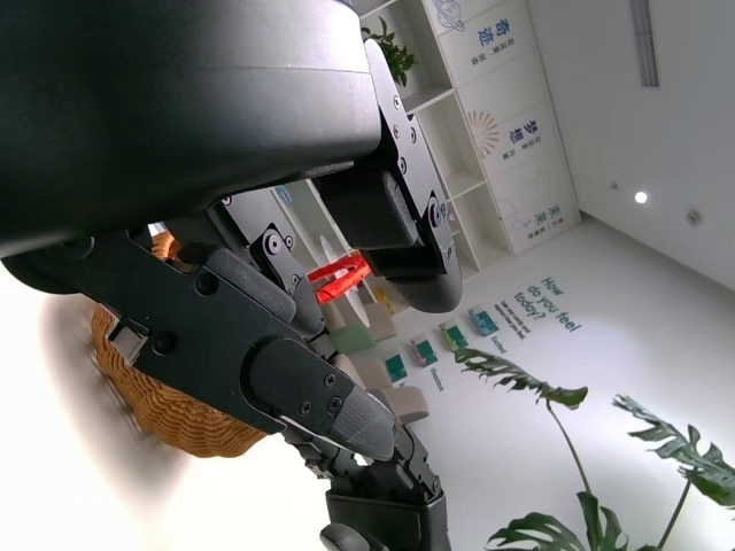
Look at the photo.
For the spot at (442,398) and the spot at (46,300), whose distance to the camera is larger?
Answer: The spot at (442,398) is more distant.
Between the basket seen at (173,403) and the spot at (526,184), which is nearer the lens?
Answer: The basket seen at (173,403), it seems.
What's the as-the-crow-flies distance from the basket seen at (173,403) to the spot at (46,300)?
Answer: I get 13 cm.
